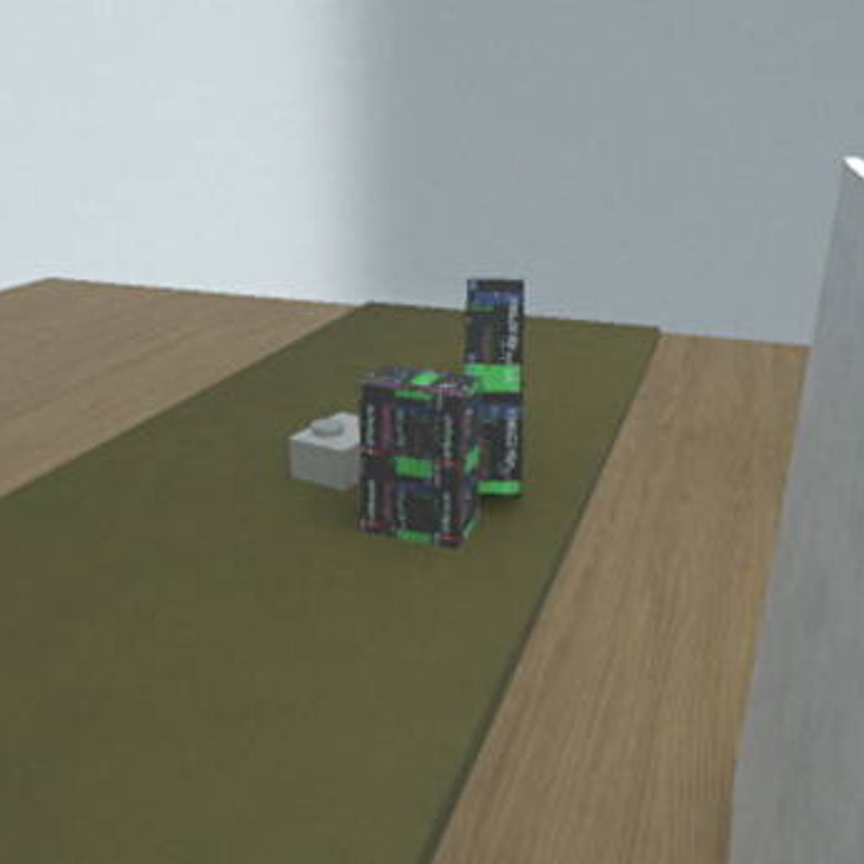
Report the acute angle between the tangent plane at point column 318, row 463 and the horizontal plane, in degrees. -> 90°
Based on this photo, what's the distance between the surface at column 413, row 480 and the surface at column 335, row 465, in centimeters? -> 14.6 cm
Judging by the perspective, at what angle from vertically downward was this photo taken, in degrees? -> 69°
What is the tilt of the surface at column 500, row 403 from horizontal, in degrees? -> 56°
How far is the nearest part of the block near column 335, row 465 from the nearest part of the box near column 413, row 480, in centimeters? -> 5.7 cm
